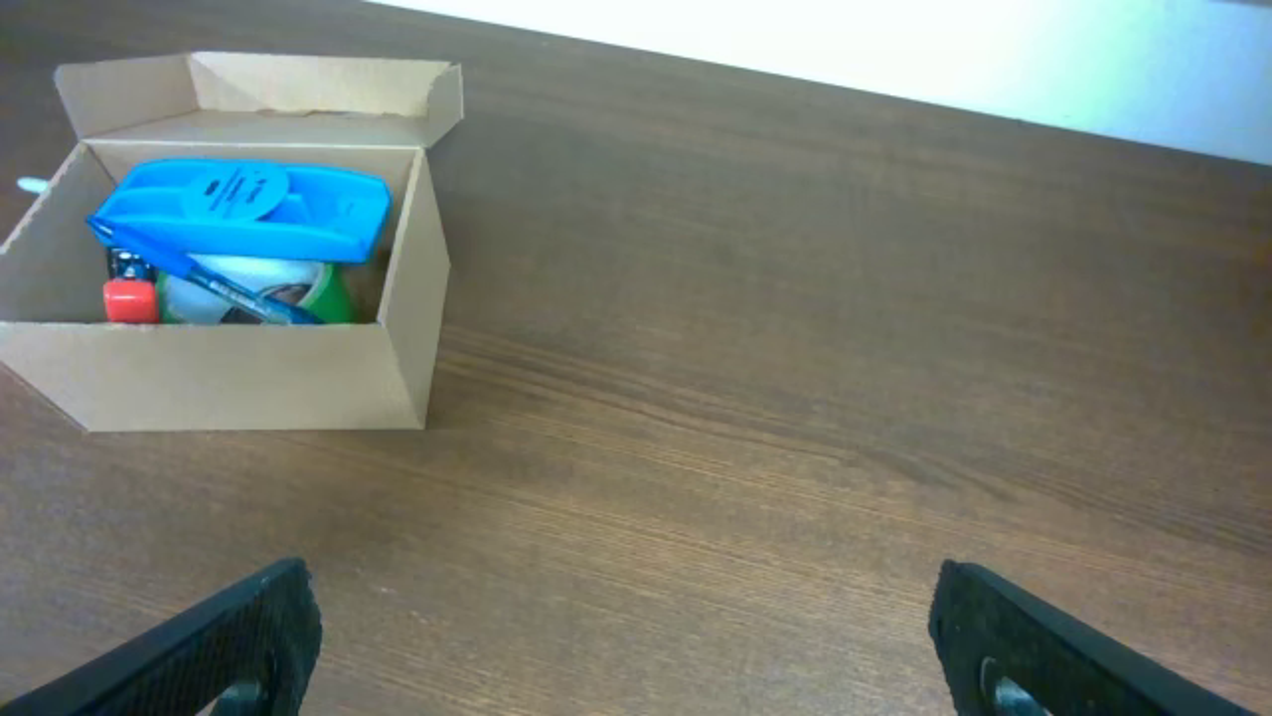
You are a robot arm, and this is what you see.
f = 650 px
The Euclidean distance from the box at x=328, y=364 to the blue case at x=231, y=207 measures 10.3 cm.
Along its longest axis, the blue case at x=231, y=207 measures 14.4 cm.
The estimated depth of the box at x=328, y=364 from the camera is 32.0 cm.
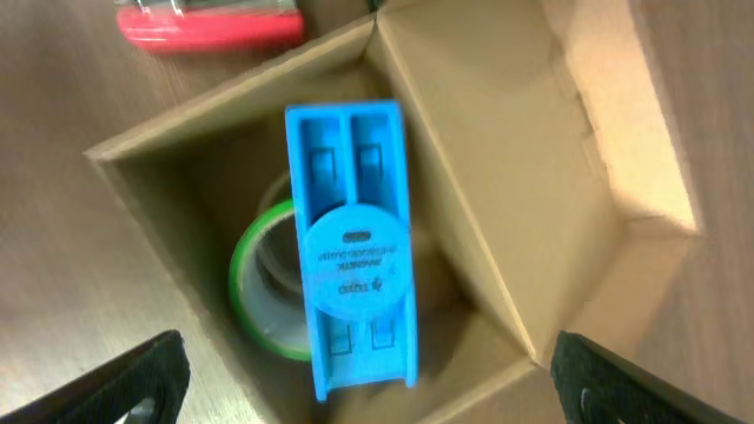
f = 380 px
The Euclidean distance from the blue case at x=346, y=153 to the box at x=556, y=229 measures 13.1 cm.
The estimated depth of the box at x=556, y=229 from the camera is 21.9 cm.
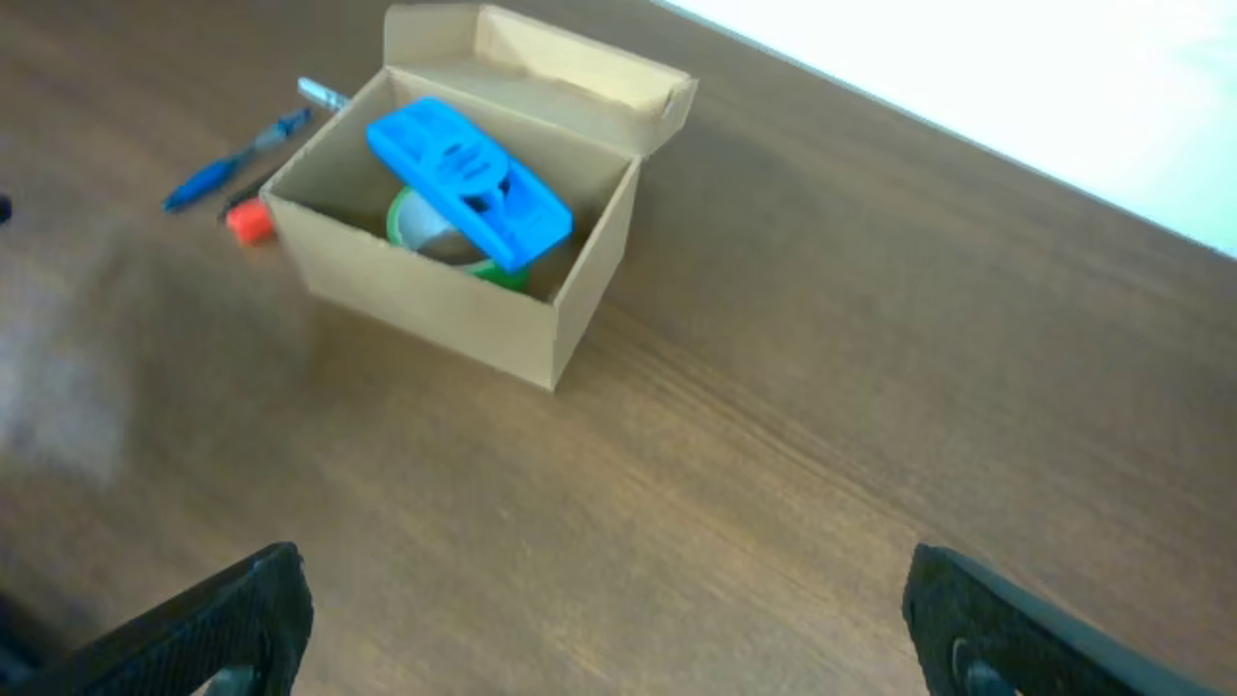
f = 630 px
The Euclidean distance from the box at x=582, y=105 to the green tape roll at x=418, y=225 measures 17.2 cm.
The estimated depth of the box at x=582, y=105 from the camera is 49.6 cm.
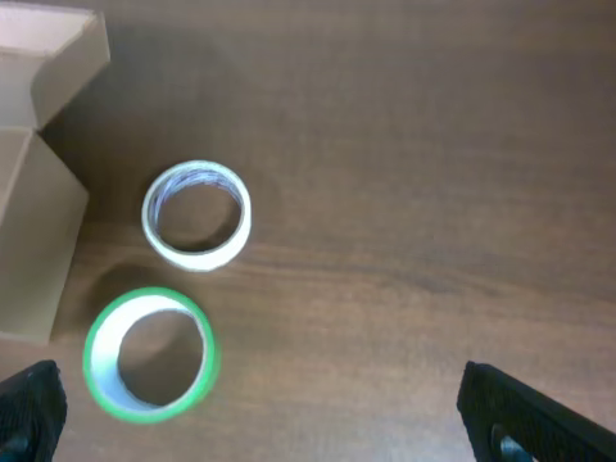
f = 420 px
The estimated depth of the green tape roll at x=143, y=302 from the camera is 30.8 cm.
